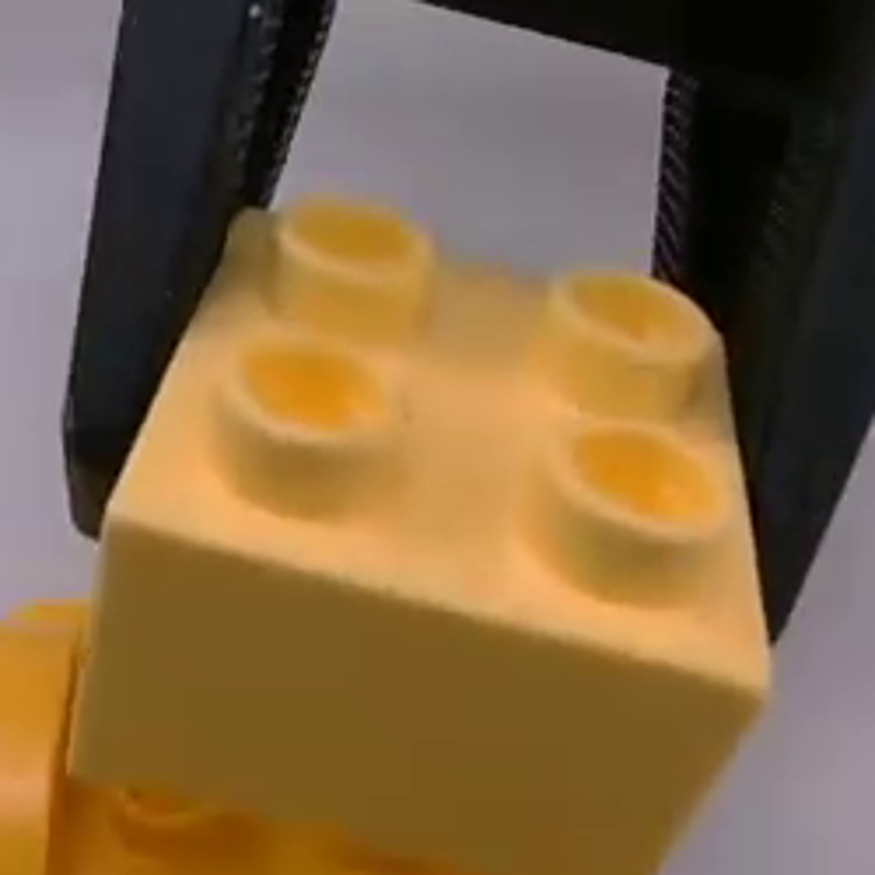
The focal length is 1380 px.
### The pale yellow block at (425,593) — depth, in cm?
6.7

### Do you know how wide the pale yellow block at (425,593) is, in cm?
3.3

